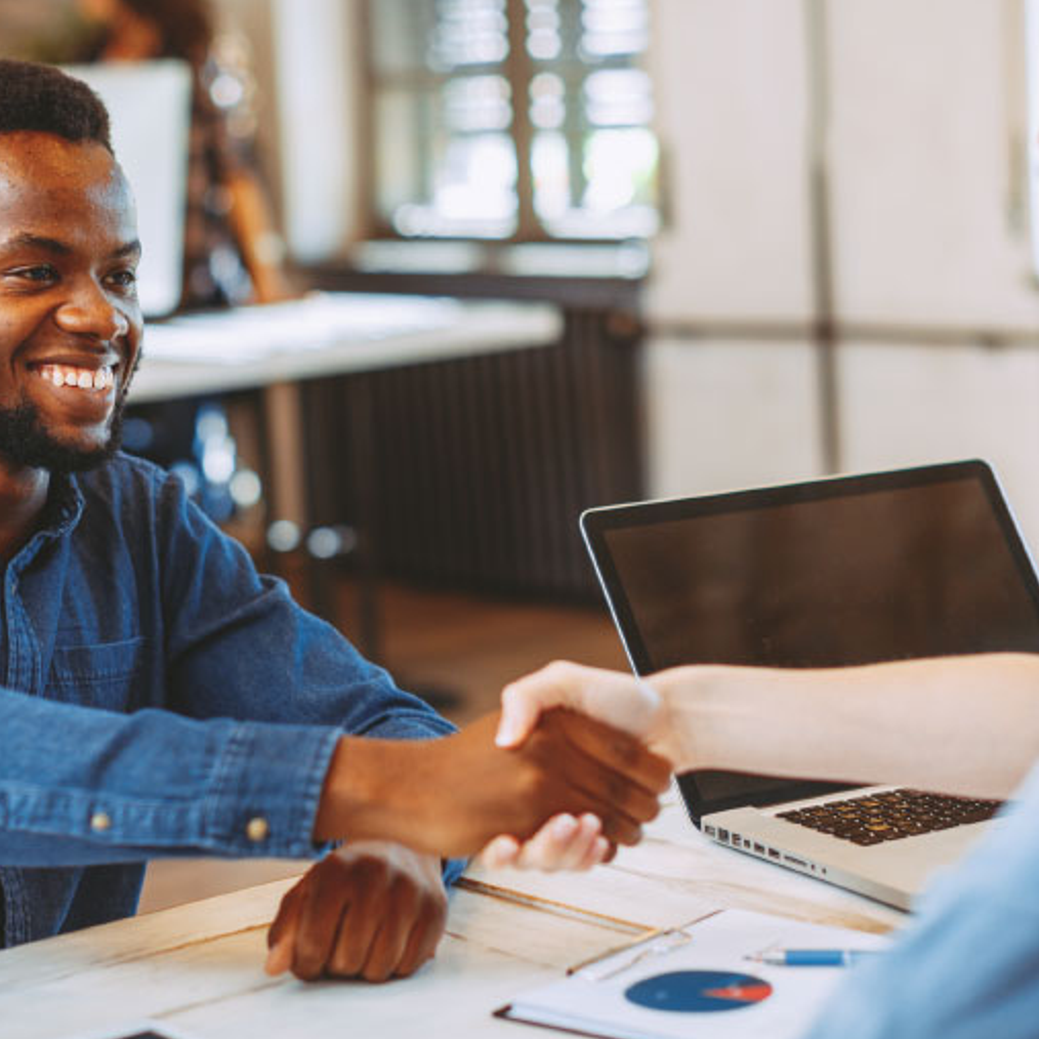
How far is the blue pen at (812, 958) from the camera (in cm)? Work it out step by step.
Edge pixels: (759, 958), (860, 958)
Actual size across the view ≈ 5.8 cm
Size in the image = 860 - 759 = 101 px
Focal length ≈ 2110 px
Distance = focal length × actual size / size in the image = 2110 × 5.8 / 101 = 121.2 cm
